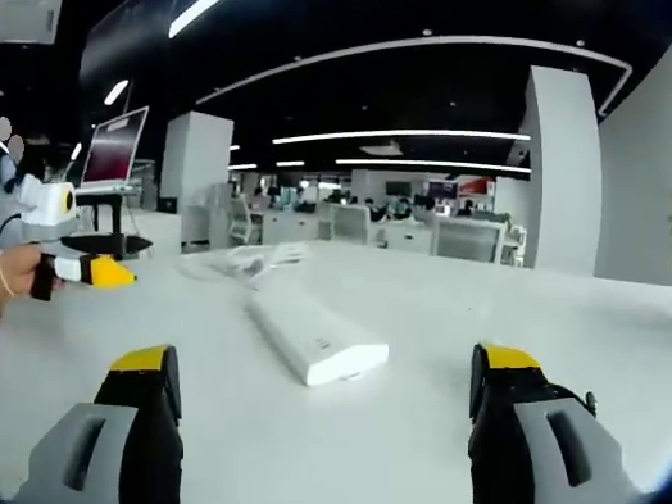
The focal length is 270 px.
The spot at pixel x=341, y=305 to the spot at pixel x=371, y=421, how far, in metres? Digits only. 0.268
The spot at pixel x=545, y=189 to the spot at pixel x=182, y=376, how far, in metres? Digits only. 2.976
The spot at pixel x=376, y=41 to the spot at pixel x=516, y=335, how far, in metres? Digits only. 3.055
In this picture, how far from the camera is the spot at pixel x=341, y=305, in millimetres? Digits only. 454
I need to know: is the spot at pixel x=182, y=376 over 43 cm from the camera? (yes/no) no
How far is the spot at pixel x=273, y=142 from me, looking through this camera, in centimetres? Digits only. 494.4
